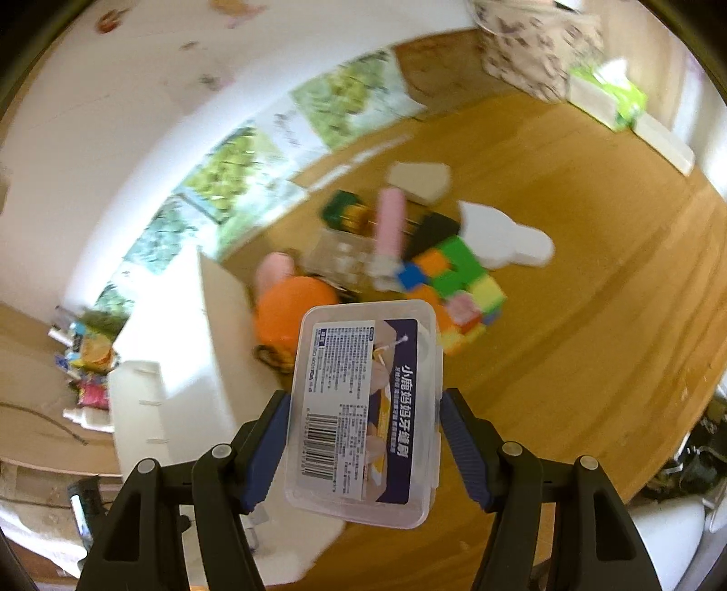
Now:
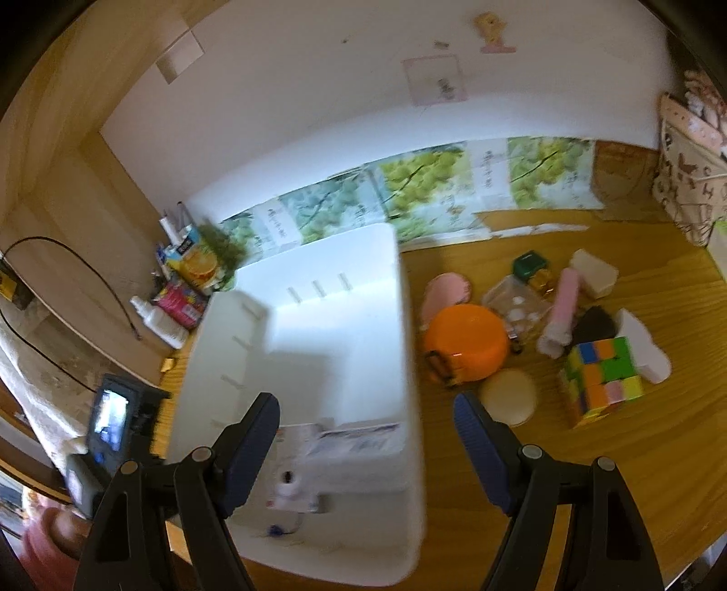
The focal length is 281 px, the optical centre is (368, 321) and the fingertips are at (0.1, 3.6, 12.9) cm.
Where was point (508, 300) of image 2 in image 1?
[332, 252]
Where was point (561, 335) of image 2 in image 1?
[390, 266]
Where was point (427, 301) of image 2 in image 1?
[260, 290]
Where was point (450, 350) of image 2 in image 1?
[272, 338]
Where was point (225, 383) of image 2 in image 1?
[151, 445]
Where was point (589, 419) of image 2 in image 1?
[455, 343]
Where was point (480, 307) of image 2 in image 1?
[300, 276]
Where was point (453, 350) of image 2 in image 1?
[275, 336]
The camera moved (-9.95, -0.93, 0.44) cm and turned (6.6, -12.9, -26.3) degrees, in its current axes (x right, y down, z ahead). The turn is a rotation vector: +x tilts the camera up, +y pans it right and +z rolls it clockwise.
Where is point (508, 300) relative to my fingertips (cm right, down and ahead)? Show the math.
In image 1: (332, 252)
Lens distortion: too large to triangulate
Depth ≈ 26.9 cm
Right of the camera ≈ 14.7 cm
Down from the camera ≈ -2.3 cm
Offset = (right, down, depth) − fingertips = (14.7, -2.3, 26.9) − (0.1, 3.6, 12.9) = (14.6, -5.9, 14.0) cm
If I closed now, would that point be between the fingertips? no
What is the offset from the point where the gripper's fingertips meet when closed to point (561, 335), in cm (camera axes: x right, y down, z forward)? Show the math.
In image 1: (390, 266)
Lens distortion: too large to triangulate
Depth ≈ 21.5 cm
Right of the camera ≈ 17.9 cm
Down from the camera ≈ 1.2 cm
Offset = (right, down, depth) − fingertips = (17.9, 1.2, 21.5) − (0.1, 3.6, 12.9) = (17.8, -2.4, 8.6) cm
If I closed now, would that point be between the fingertips? no
